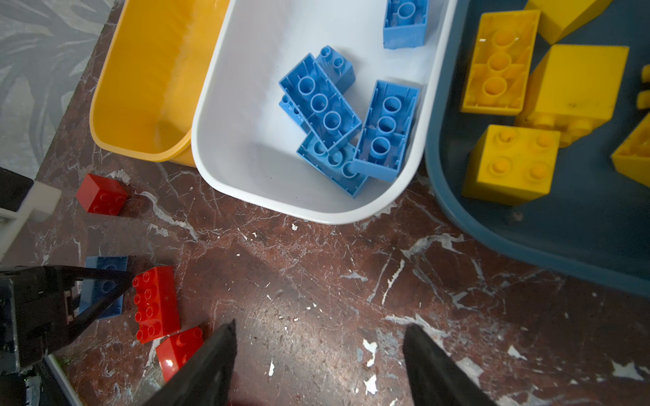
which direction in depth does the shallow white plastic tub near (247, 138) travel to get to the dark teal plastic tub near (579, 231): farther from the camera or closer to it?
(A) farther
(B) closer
B
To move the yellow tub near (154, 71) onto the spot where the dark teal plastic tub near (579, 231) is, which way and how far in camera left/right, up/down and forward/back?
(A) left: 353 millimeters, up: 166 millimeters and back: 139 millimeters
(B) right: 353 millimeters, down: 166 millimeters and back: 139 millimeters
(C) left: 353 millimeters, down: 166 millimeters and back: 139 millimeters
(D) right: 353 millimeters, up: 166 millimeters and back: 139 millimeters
B
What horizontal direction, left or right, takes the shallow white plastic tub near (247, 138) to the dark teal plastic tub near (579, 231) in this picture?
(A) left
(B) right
B
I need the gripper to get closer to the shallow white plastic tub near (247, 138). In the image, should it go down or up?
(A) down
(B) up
B
